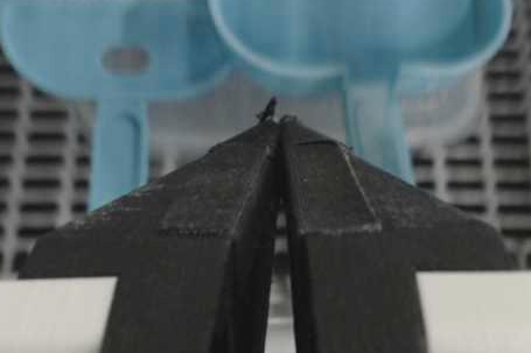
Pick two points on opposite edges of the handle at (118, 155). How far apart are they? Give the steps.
True size ≈ 2.6 cm
Edges: (93, 154), (147, 157)
Size in pixels = √((147 - 93)² + (157 - 154)²) = 54 px
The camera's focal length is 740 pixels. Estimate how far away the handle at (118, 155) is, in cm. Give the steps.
Depth = focal length · true size / size in pixels = 740 · 2.6 / 54 = 35.6 cm
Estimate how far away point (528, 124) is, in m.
0.452
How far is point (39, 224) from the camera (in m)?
0.413
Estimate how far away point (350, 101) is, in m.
0.340
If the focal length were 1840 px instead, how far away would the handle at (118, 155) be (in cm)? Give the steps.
Depth = focal length · true size / size in pixels = 1840 · 2.6 / 54 = 88.6 cm
